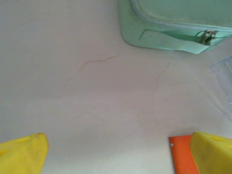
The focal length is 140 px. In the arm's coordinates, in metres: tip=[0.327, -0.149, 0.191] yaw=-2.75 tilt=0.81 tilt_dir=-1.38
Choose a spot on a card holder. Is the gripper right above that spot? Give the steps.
Card holder: at (183, 154)
Spot straight below the gripper: (98, 138)
Gap right in the picture ≈ 0.157 m
Gap up in the picture ≈ -0.030 m
Picture right, in the arm's axes = (cos(yaw), sin(yaw)) = (cos(-2.75), sin(-2.75)) = (-0.924, -0.382)
Picture up, in the arm's axes = (-sin(yaw), cos(yaw)) = (0.382, -0.924)
Move = gap right * picture right + gap up * picture up = 0.157 * (-0.924, -0.382) + (-0.030) * (0.382, -0.924) = (-0.157, -0.032) m
Goal = tip + move = (0.327, -0.149) + (-0.157, -0.032) = (0.170, -0.181) m
Distance to move = sqrt((-0.157)^2 + (-0.032)^2) = 0.160 m
Lined up (within 0.02 m)? 0.160 >= 0.02, so no
